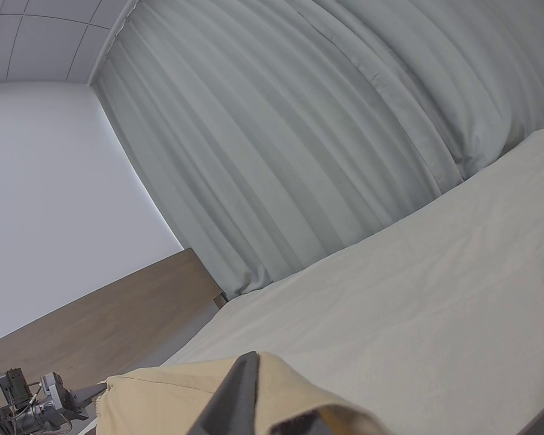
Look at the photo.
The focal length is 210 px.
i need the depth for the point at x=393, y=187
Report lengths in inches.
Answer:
Around 35.3 inches
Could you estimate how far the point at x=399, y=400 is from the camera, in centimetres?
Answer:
Around 16.7 centimetres
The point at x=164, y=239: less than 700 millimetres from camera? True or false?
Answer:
False
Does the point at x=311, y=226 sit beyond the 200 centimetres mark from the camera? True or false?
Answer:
False
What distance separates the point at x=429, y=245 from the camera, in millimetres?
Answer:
Around 477 millimetres
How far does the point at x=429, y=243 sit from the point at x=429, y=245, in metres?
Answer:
Around 0.012 metres
